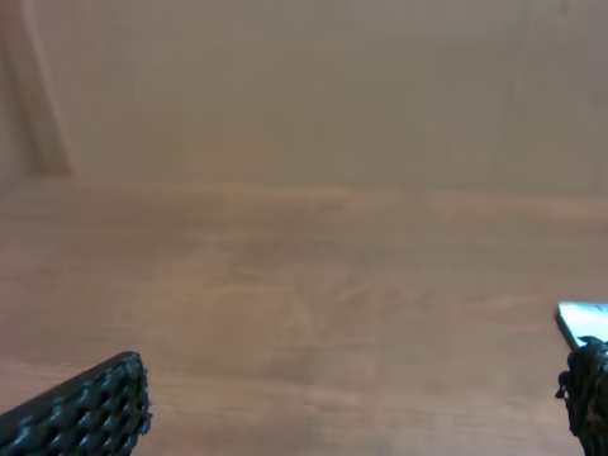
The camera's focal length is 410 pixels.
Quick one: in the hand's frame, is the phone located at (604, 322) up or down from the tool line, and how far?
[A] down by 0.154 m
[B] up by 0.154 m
[A] down by 0.154 m
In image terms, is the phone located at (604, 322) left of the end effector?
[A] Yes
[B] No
[B] No
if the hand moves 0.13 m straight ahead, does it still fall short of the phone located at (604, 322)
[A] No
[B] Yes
[B] Yes
